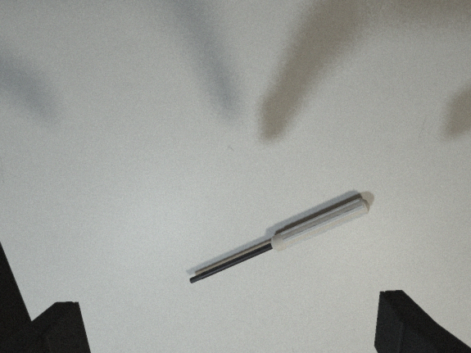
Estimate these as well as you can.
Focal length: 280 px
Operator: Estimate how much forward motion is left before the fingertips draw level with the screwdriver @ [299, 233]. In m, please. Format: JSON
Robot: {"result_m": 0.111}
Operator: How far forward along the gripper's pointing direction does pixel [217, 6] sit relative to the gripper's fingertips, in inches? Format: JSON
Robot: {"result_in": 4.9}
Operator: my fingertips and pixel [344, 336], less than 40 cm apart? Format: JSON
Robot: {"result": true}
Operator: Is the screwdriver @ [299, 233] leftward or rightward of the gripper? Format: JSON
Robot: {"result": "right"}
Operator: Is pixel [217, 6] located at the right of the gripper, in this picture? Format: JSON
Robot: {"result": false}
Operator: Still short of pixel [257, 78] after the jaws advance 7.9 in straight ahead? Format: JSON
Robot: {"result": false}
